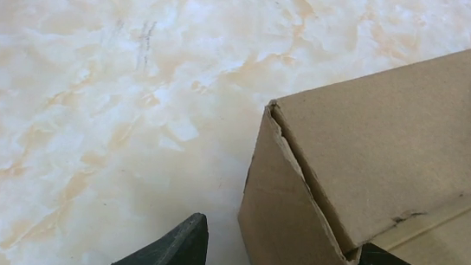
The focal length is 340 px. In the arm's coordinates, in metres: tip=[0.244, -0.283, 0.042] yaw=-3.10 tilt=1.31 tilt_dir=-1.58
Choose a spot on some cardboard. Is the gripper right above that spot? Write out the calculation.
Cardboard: at (362, 155)
Going straight down, the gripper lands at: (262, 220)
Error right in the image ≈ 0.018 m
Error up in the image ≈ 0.001 m
Image right, in the arm's axes = (cos(yaw), sin(yaw)) = (cos(-3.10), sin(-3.10)) = (-0.999, -0.042)
Image up, in the arm's axes = (-sin(yaw), cos(yaw)) = (0.042, -0.999)
Move = error right × image right + error up × image up = 0.018 × (-0.999, -0.042) + 0.001 × (0.042, -0.999) = (-0.018, -0.002) m
Goal = tip + move = (0.244, -0.283) + (-0.018, -0.002) = (0.226, -0.285) m
Distance to move = √((-0.018)² + (-0.002)²) = 0.018 m
Lined up (within 0.02 m)? 0.018 < 0.02, so yes
